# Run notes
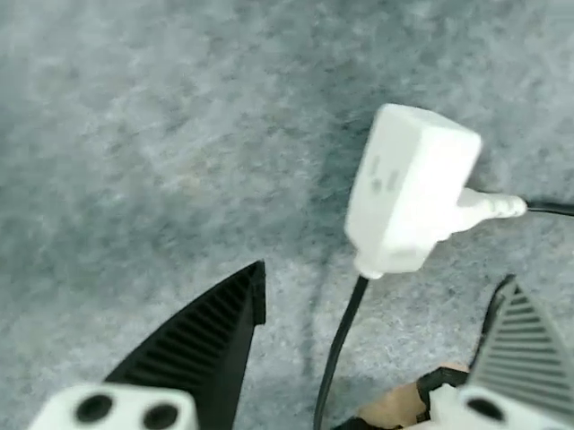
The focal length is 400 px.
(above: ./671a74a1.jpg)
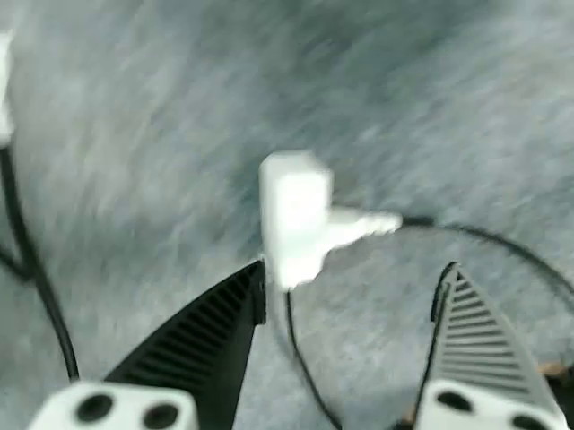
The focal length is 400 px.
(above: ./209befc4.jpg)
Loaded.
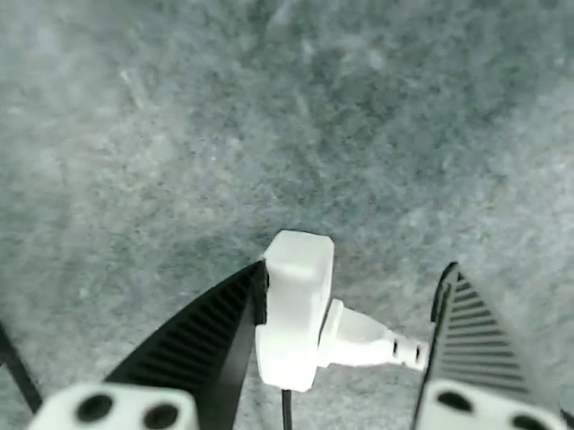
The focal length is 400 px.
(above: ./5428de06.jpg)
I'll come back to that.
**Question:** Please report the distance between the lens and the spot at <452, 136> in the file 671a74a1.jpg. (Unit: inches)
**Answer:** around 4.5 inches

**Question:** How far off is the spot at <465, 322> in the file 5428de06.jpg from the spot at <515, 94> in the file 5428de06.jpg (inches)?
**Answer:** around 2.7 inches

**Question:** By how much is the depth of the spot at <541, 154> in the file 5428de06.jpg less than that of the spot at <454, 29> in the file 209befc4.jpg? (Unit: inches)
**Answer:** 1.0 inches

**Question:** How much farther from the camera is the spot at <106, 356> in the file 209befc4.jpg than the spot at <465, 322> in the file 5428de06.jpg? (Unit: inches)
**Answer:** 5.3 inches

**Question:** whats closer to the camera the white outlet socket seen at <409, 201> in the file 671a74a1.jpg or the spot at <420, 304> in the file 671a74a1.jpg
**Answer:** the white outlet socket seen at <409, 201> in the file 671a74a1.jpg

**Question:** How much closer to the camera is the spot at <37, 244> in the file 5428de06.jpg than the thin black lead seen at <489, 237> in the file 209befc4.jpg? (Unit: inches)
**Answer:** 2.0 inches

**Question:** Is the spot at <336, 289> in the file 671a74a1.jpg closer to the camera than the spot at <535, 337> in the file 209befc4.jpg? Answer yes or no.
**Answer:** yes

